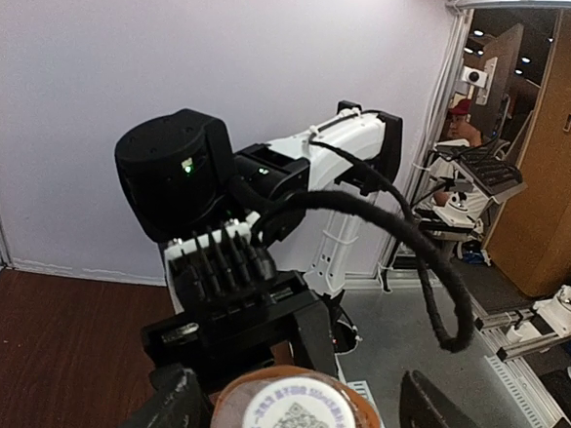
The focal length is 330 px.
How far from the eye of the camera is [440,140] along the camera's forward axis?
27.11 inches

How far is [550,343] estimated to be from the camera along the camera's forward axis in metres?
0.657

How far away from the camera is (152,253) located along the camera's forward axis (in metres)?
0.726

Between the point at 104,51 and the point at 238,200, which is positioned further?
the point at 104,51

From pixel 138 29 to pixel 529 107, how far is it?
9.845 feet

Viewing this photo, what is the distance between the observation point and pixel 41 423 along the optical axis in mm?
341

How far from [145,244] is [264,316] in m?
0.625

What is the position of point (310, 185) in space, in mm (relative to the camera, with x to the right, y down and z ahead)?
(24, -27, 309)

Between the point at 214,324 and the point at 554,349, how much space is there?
2.624m

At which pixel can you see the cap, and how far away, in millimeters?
(298, 418), 66 millimeters

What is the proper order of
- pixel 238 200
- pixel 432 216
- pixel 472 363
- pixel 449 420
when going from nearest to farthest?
pixel 449 420 < pixel 238 200 < pixel 472 363 < pixel 432 216

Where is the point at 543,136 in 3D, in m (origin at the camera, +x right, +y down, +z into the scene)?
(2.101, -0.653, 2.070)

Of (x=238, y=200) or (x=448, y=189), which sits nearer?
(x=238, y=200)

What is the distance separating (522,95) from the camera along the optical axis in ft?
7.892

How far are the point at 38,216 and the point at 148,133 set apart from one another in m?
0.671

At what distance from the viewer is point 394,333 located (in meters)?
0.680

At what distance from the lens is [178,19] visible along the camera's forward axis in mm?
516

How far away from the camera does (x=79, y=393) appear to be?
1.357ft
